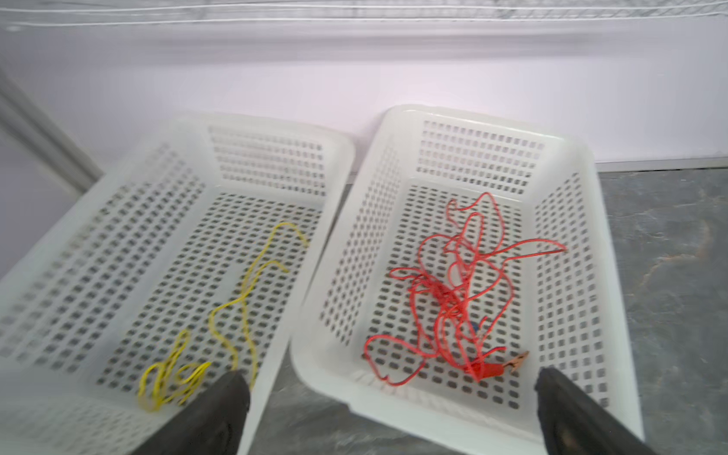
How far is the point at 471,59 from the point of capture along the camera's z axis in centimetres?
36.7

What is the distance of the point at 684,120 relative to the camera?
43.4 cm

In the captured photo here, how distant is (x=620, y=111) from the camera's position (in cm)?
42.3

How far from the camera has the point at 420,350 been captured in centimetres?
32.2

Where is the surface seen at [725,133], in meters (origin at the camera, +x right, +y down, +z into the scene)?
(0.628, -0.153, 0.454)

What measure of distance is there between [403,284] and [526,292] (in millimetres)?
152

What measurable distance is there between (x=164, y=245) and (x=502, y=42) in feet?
1.644

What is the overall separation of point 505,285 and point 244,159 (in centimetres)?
39.5

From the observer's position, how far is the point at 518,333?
32.5 centimetres

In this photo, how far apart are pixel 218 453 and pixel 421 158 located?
0.408 metres

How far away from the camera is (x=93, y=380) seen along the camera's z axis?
1.078 ft

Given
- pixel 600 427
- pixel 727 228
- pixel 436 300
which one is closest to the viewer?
pixel 600 427

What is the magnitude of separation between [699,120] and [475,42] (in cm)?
42.3

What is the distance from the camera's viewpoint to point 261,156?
42.5 cm

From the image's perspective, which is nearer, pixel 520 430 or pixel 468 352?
pixel 520 430

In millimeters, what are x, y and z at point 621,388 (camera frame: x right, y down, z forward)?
(195, 114, 207)

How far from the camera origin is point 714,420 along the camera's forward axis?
27.4cm

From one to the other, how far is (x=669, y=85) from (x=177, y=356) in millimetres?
730

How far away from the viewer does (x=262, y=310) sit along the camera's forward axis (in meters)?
0.359

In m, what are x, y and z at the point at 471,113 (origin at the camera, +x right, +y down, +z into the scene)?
(0.150, -0.148, 0.391)

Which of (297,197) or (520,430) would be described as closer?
(520,430)

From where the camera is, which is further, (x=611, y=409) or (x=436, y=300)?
(x=436, y=300)

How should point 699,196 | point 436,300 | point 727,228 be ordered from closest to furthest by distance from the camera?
point 436,300
point 727,228
point 699,196
